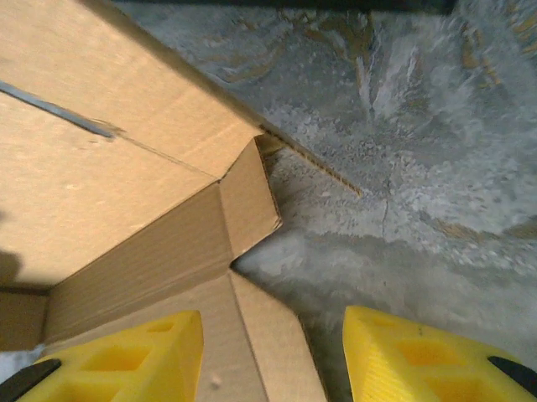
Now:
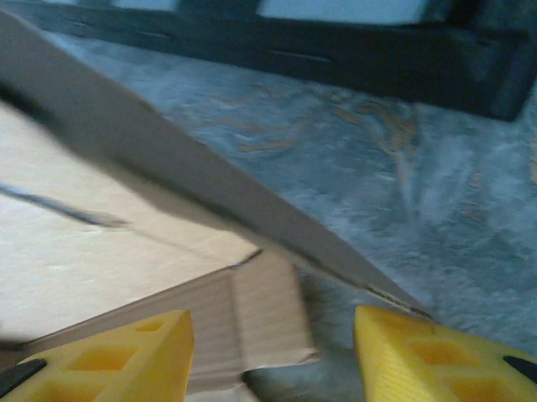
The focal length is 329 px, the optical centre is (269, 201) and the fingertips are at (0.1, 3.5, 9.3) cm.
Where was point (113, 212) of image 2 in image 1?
[111, 120]
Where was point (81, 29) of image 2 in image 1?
out of view
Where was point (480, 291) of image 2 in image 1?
[422, 167]
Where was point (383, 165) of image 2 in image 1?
[345, 73]
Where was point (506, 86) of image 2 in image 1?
out of view
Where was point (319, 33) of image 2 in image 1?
out of view
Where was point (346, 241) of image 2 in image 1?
[317, 144]
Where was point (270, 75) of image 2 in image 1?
[249, 8]
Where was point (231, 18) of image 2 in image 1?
out of view
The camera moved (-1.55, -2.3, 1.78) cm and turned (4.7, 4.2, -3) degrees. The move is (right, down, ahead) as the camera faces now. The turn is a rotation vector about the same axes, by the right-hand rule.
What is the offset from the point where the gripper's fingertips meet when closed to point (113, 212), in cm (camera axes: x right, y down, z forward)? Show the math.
Same point in image 1: (111, 120)
Lens distortion: small
Without the rotation = (111, 120) rotated by (-4.7, -4.2, 3) degrees = (87, 137)
Disparity in y = 137 − 212 = -75 px
Pixels from centre = 137 − 201 = -64 px
Depth = (focal length × move down − pixels from centre × move ahead) ÷ disparity = (329 × (-2.3) − (-64) × 1.78) ÷ (-75) = (-756.7 − (-113.92)) ÷ (-75) = -642.78 ÷ (-75) = 8.6 cm
Right of the camera = (x − centre x) × depth ÷ focal length = (113 − 269) × 8.6 ÷ 329 = -4.1 cm
Down from the camera = (y − centre y) × depth ÷ focal length = (212 − 201) × 8.6 ÷ 329 = 0.3 cm
From the fingertips = (right, down, depth) − fingertips = (-4.1, 0.3, 8.6) − (0.1, 3.5, 9.3) = (-4.2, -3.2, -0.7) cm
Would the fingertips close on that exact spot? no
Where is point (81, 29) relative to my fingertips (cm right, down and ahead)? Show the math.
Same point in image 1: out of view, so can't triangulate
Estimated depth ≈ 20.3 cm
Right of the camera ≈ -11.8 cm
Down from the camera ≈ -10.8 cm
From the fingertips = (right, down, depth) − fingertips = (-11.8, -10.8, 20.3) − (0.1, 3.5, 9.3) = (-11.9, -14.3, 11.0) cm
Would the fingertips close on that exact spot? no
